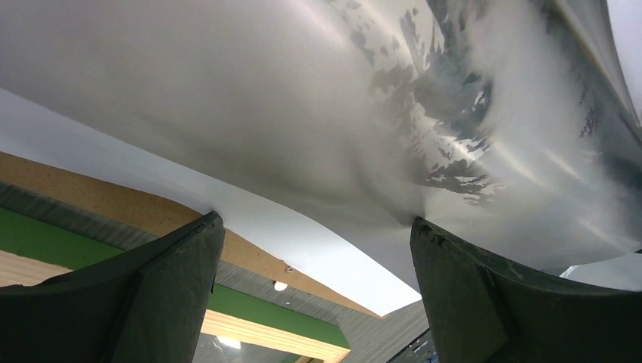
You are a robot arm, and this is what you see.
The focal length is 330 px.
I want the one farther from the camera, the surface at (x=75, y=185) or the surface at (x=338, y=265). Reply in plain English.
Between the surface at (x=75, y=185) and the surface at (x=338, y=265), the object deeper in the scene is the surface at (x=338, y=265).
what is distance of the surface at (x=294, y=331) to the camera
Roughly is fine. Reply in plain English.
The surface at (x=294, y=331) lies at roughly 198mm from the camera.
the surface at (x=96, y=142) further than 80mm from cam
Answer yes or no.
Yes
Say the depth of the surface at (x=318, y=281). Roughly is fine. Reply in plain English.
From the lens, the surface at (x=318, y=281) is about 202mm away.
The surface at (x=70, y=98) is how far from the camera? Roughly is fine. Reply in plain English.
As far as I can tell, the surface at (x=70, y=98) is 105mm from the camera.
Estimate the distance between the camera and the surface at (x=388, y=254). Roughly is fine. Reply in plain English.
In camera coordinates, the surface at (x=388, y=254) has a depth of 205mm.
